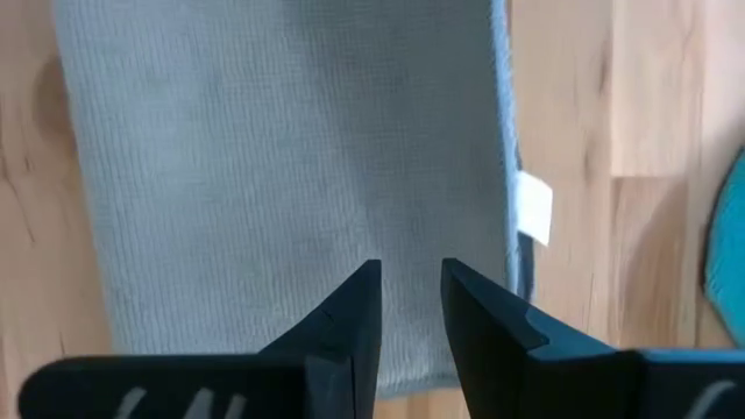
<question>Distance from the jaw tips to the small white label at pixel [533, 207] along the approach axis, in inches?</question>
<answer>I'd say 1.7 in.</answer>
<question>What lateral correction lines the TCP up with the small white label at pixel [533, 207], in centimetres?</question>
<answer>Something like 5.0 cm to the right.</answer>
